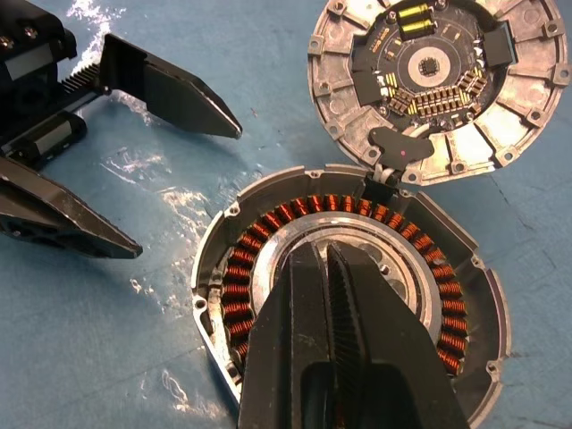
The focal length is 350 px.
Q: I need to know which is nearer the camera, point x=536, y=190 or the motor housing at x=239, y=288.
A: The motor housing at x=239, y=288
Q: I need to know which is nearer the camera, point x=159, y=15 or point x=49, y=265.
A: Point x=49, y=265
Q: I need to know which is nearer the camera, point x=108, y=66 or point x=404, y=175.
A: Point x=404, y=175
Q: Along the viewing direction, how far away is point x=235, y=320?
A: Approx. 11.1 cm
